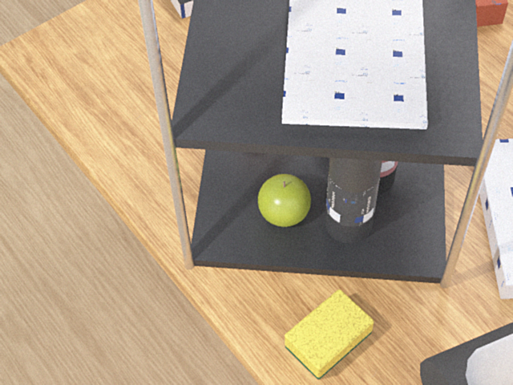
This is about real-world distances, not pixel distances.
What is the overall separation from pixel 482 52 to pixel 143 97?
1.636 feet

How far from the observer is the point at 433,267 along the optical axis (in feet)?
3.780

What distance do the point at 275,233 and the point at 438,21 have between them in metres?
0.334

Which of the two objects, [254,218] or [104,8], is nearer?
[254,218]

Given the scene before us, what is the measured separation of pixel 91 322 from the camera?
1.847 metres

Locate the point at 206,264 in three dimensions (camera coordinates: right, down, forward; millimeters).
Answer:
(-63, 90, 1171)

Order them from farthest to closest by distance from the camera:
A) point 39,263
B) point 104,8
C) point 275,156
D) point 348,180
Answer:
point 39,263 > point 104,8 > point 275,156 > point 348,180

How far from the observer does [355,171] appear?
3.448ft

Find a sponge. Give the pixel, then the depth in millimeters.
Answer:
(329, 334), 1086 millimeters

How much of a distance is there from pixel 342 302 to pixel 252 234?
0.153m

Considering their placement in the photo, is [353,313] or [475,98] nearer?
[475,98]

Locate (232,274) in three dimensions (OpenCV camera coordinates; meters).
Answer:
(-0.030, 0.103, 1.170)

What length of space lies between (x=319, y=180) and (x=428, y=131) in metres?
0.292

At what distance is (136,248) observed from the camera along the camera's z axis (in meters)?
1.940

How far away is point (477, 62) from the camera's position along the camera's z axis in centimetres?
100.4

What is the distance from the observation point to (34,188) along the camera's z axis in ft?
6.659

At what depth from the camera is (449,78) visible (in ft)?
3.259

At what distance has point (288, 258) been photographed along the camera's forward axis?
3.817ft
